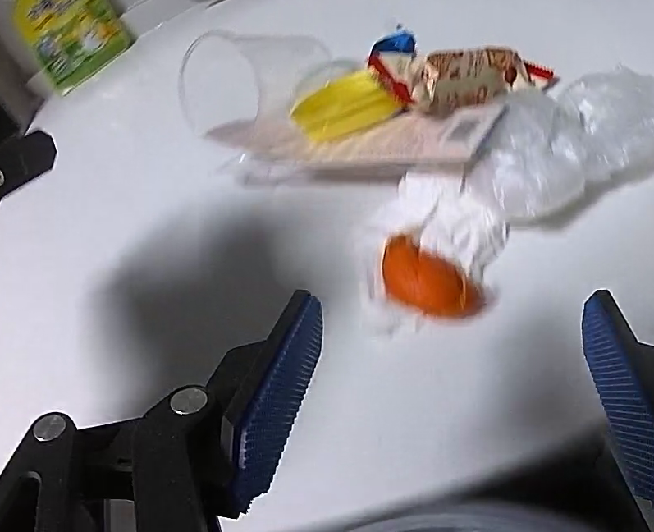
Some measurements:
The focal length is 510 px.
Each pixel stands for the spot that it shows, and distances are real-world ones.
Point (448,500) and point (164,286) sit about 21 cm from each other.
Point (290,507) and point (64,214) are 34 cm apart.
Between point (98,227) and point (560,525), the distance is 37 cm.
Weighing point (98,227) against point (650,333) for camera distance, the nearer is point (650,333).
